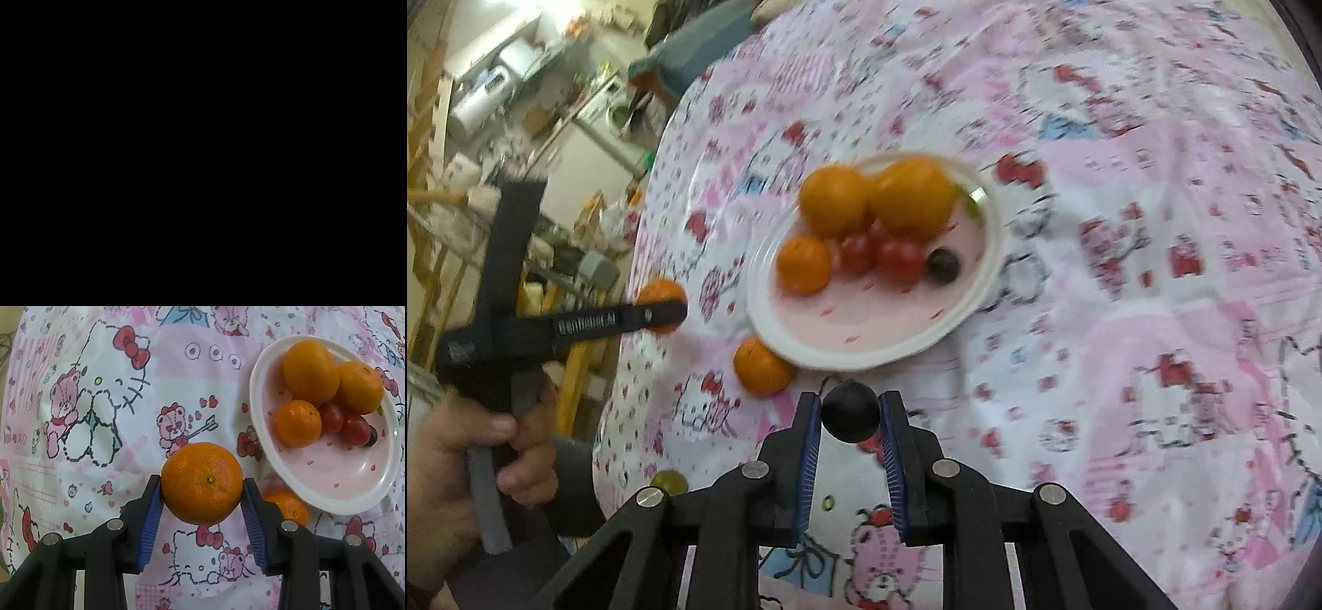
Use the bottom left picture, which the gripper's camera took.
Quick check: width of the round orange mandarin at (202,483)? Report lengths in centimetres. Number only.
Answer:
4.1
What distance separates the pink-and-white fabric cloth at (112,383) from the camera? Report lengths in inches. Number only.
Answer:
6.9
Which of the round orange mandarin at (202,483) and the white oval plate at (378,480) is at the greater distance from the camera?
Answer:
white oval plate
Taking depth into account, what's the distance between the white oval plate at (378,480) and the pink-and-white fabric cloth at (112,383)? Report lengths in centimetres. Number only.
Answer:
27.4
